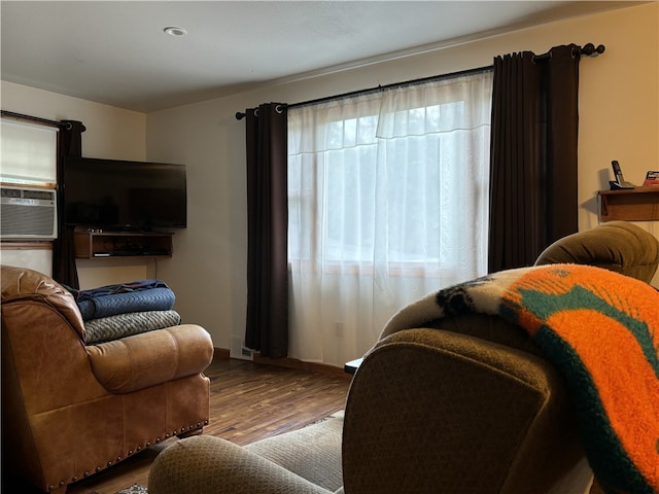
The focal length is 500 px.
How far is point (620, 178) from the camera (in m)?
2.842
